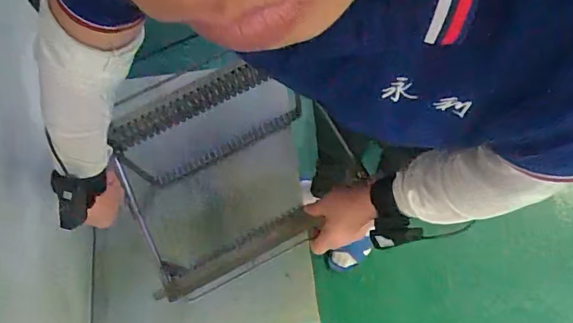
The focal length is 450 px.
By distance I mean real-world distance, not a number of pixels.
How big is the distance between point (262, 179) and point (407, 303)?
65.2 centimetres

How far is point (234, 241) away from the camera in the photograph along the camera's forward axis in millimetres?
955

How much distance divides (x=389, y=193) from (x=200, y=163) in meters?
0.52

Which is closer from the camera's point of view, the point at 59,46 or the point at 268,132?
the point at 59,46

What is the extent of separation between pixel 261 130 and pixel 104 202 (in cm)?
41.4

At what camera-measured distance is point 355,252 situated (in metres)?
1.36

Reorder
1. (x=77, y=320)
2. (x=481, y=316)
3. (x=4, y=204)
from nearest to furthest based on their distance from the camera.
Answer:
(x=4, y=204)
(x=77, y=320)
(x=481, y=316)

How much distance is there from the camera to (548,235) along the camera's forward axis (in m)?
1.41

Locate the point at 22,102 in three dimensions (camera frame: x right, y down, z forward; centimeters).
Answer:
(-43.8, -9.7, 74.0)

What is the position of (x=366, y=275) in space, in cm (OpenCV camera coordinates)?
(24.5, 35.1, 137.3)

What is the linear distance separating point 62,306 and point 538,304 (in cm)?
129.2

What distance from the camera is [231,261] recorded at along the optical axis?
0.94 meters

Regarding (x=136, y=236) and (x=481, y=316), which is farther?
(x=481, y=316)

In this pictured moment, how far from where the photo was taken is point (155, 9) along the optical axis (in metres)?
0.44

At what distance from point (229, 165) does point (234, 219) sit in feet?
0.40

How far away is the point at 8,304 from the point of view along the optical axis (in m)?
0.61

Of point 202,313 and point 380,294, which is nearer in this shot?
point 202,313

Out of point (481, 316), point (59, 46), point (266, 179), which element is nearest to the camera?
point (59, 46)

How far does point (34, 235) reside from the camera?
696 millimetres

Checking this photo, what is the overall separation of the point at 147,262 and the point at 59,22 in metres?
0.55

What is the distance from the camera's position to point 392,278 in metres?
1.35

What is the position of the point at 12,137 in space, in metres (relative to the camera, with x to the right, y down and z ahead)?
(-0.426, -0.038, 0.695)

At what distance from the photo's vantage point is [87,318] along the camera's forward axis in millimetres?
868
